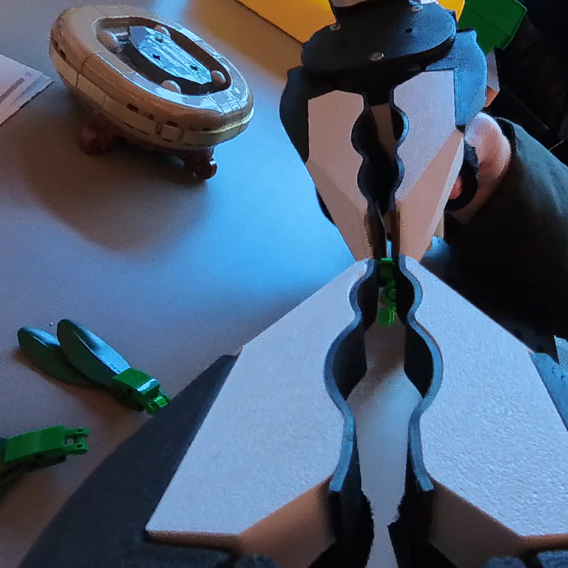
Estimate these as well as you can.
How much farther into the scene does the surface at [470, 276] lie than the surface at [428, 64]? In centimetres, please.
14.3 cm.

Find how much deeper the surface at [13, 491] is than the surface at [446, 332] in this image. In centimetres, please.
8.4 cm.

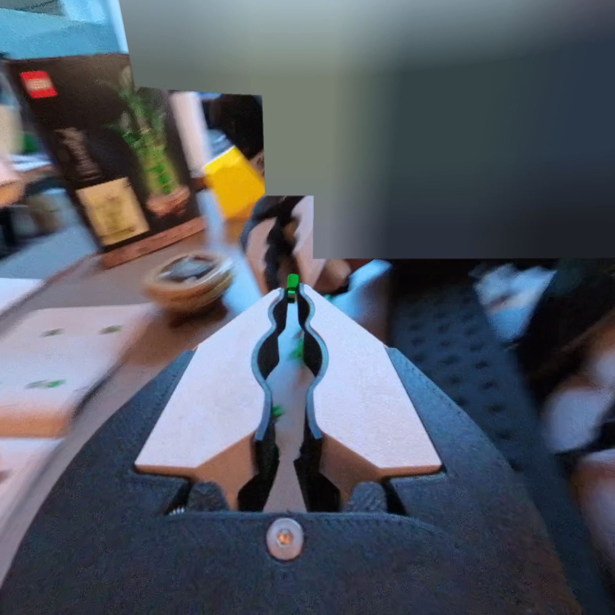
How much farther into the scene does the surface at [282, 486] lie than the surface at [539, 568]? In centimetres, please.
15.9 cm.

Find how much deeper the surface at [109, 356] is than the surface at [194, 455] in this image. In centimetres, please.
25.8 cm.

